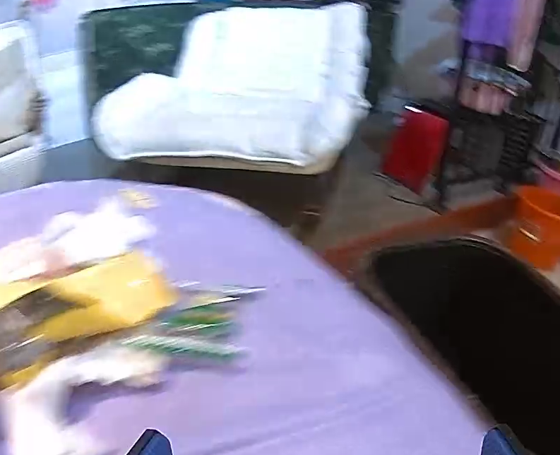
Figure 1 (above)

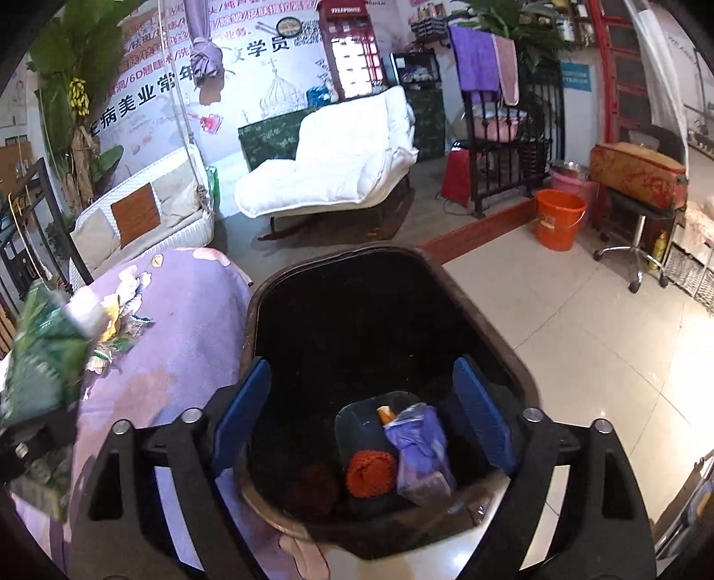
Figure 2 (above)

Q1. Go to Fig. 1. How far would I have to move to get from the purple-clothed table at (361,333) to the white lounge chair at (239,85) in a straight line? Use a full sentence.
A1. Between the purple-clothed table at (361,333) and the white lounge chair at (239,85), the distance is 1626 mm.

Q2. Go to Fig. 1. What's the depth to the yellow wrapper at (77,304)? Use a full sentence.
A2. The distance from the camera to the yellow wrapper at (77,304) comes out to 230 mm.

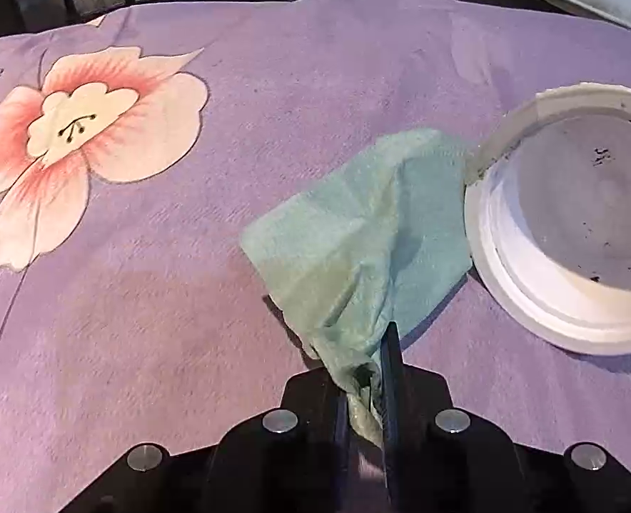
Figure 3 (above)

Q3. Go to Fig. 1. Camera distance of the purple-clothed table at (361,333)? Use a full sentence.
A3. The purple-clothed table at (361,333) lies at roughly 258 mm from the camera.

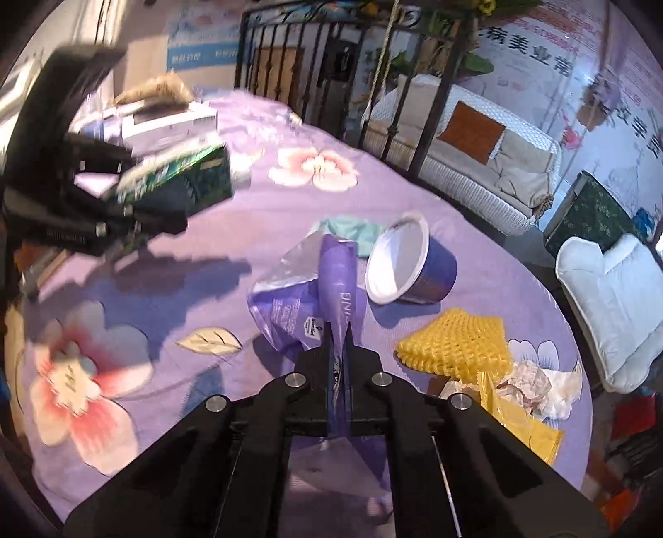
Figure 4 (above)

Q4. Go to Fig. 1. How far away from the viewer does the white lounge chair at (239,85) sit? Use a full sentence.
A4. By my estimate, the white lounge chair at (239,85) is 1729 mm from the camera.

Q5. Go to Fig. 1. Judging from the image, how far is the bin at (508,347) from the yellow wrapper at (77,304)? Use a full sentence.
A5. The straight-line distance between the bin at (508,347) and the yellow wrapper at (77,304) is 430 mm.

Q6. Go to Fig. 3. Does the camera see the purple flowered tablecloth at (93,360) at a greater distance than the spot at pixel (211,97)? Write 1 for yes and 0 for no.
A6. 0

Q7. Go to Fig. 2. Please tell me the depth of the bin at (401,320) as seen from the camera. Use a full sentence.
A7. The distance from the camera to the bin at (401,320) comes out to 379 mm.

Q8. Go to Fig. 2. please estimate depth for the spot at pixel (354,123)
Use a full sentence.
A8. Measured from the camera, the spot at pixel (354,123) is 1520 mm away.

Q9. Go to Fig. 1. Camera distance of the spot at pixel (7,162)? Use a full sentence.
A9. In camera coordinates, the spot at pixel (7,162) has a depth of 1103 mm.

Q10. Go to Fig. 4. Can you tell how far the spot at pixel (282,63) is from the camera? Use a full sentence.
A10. The distance from the camera to the spot at pixel (282,63) comes out to 894 mm.

